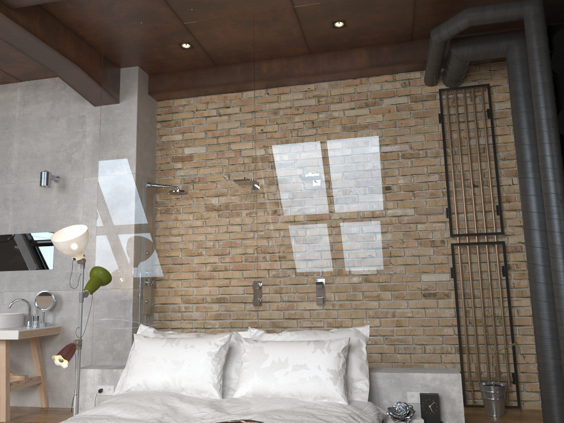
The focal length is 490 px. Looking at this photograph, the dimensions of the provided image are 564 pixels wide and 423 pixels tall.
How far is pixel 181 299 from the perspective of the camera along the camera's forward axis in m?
3.87

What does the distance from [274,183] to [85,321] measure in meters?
2.41

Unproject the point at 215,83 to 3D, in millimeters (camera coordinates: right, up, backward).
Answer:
(-561, 1074, -4095)

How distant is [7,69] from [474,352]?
5.29 metres

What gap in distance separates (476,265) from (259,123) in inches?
89.8

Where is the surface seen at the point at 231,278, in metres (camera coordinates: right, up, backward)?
(-0.40, -0.52, -3.81)

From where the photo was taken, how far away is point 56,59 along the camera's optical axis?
422 centimetres

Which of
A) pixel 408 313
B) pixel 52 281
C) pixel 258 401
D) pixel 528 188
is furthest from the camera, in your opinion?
pixel 52 281

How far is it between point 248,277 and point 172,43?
6.99 ft

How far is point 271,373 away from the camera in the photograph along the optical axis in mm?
3015

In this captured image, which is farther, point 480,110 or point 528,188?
point 480,110

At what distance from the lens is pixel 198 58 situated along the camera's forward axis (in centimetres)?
416

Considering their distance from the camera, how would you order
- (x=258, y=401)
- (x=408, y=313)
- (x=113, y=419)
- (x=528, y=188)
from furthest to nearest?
(x=528, y=188), (x=408, y=313), (x=258, y=401), (x=113, y=419)

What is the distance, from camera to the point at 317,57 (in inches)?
155

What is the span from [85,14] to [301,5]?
1.80 meters

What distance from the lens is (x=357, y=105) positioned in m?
3.79

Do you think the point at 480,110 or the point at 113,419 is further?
the point at 480,110

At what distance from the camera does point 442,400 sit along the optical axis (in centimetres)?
316

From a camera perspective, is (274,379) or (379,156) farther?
(379,156)

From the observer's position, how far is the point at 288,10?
4.04 metres

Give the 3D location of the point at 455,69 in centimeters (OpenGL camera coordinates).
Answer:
(153, 125, -430)

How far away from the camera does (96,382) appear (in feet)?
12.2

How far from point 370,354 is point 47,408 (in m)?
3.19
